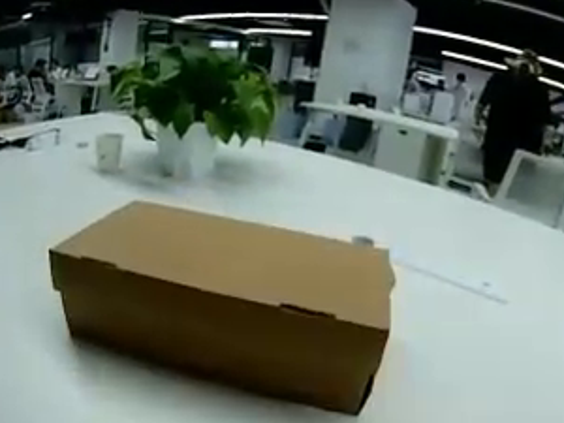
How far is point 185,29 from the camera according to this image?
5892 millimetres

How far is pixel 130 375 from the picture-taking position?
0.310 m

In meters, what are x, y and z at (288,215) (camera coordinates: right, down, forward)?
(0.012, 0.007, 0.724)

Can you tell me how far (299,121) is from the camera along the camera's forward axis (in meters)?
5.274

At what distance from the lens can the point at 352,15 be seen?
543.7cm

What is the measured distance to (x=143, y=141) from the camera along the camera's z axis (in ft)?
4.038

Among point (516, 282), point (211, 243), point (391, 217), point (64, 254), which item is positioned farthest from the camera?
point (391, 217)

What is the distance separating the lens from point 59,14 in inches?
207.53

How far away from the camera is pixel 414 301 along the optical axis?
1.599ft

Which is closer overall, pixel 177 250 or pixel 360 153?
pixel 177 250

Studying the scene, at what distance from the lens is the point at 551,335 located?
1.419 ft

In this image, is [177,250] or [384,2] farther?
[384,2]

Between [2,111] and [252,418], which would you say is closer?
[252,418]

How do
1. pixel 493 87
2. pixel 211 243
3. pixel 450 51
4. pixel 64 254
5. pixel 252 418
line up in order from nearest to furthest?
1. pixel 252 418
2. pixel 64 254
3. pixel 211 243
4. pixel 493 87
5. pixel 450 51

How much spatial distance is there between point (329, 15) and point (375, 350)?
6.141m

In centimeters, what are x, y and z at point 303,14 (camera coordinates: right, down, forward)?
(29.0, -312.9, 572.5)

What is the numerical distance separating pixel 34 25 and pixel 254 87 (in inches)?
256.35

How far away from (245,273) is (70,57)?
688.1 cm

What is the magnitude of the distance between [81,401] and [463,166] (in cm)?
323.3

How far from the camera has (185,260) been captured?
327 mm

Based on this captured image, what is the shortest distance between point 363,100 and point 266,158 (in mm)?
4614

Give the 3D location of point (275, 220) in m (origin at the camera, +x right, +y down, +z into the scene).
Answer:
(-0.011, 0.016, 0.693)

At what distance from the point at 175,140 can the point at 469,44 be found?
238.39 inches
